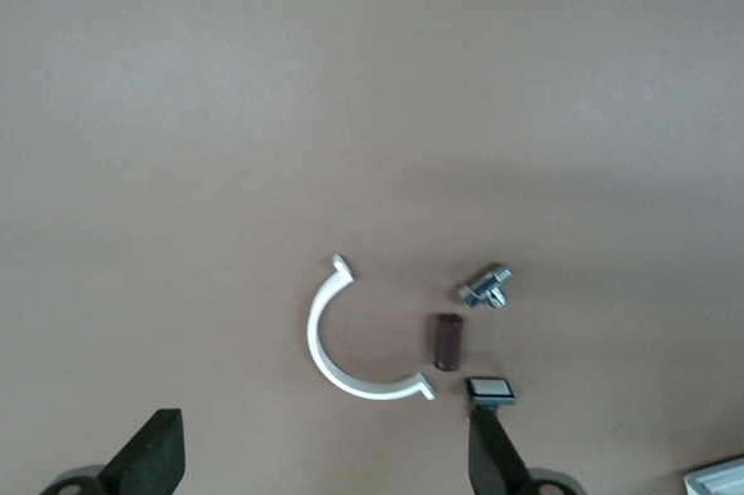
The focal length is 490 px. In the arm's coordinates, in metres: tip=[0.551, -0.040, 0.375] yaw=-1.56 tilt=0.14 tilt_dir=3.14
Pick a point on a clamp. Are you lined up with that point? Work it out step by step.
Clamp: pixel (313, 338)
Going straight down, the gripper lands at: (347, 235)
Error right in the image ≈ -0.041 m
Error up in the image ≈ -0.112 m
Image right, in the arm's axes = (cos(yaw), sin(yaw)) = (cos(-1.56), sin(-1.56)) = (0.011, -1.000)
Image up, in the arm's axes = (-sin(yaw), cos(yaw)) = (1.000, 0.011)
Move = error right · image right + error up · image up = -0.041 · (0.011, -1.000) + (-0.112) · (1.000, 0.011) = (-0.112, 0.040) m
Goal = tip + move = (0.551, -0.040) + (-0.112, 0.040) = (0.439, 0.000) m
Distance to move = √((-0.112)² + 0.040²) = 0.119 m
Lined up (within 0.02 m)? 0.119 ≥ 0.02, so no
